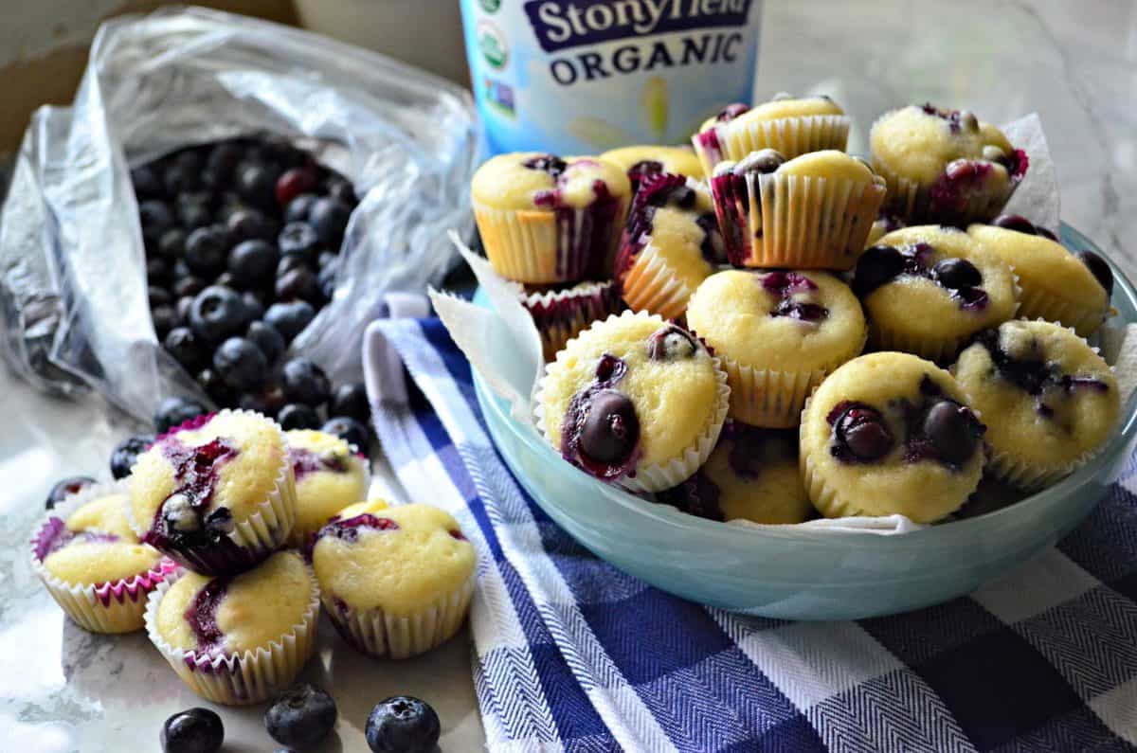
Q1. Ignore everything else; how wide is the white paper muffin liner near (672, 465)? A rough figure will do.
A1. 46 mm

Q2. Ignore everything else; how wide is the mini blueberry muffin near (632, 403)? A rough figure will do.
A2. 46 mm

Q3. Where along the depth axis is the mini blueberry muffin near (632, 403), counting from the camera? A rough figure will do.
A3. 396 mm

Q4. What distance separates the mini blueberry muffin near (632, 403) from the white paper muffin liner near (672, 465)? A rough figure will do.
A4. 18 mm

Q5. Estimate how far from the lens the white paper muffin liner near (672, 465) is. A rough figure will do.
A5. 394 mm

